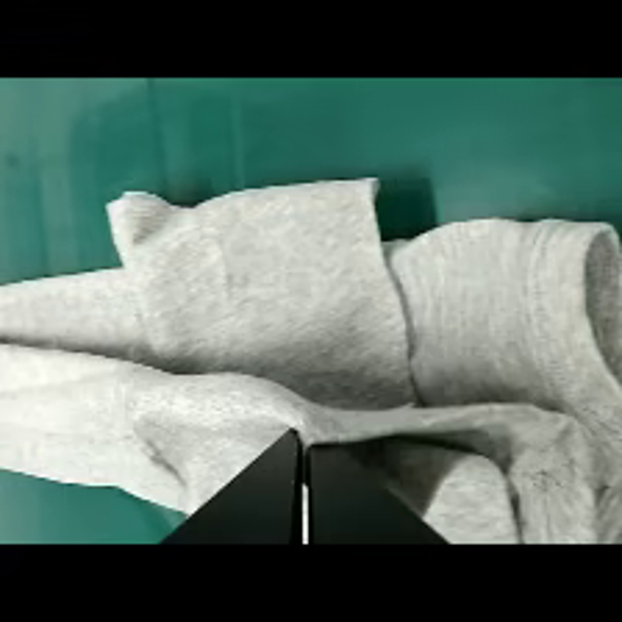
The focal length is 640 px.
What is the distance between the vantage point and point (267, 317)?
0.821 feet

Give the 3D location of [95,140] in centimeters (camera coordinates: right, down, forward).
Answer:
(-9.7, -11.4, 35.4)

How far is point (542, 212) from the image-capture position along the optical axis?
0.728ft

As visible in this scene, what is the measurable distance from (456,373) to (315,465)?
0.106m

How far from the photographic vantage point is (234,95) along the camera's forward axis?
296 mm

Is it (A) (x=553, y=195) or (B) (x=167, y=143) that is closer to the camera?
(A) (x=553, y=195)

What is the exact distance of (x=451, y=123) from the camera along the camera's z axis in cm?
23.4

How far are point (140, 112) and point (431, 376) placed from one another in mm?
210

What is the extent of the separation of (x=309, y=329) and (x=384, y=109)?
0.296 ft

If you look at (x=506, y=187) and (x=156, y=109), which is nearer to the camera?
(x=506, y=187)

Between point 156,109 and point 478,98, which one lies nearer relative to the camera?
point 478,98

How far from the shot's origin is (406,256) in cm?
23.2

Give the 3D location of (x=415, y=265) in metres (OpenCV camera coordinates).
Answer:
(0.052, -0.029, 0.230)

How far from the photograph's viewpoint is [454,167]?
23.8cm

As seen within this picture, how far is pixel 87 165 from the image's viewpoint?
36.0 cm

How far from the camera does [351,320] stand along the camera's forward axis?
240mm

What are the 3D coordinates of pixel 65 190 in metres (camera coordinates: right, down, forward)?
(-0.120, -0.091, 0.373)

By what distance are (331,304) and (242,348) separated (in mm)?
41

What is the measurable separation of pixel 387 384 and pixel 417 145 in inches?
3.65

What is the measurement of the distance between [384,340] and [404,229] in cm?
4.8

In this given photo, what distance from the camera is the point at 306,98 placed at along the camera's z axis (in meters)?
0.272
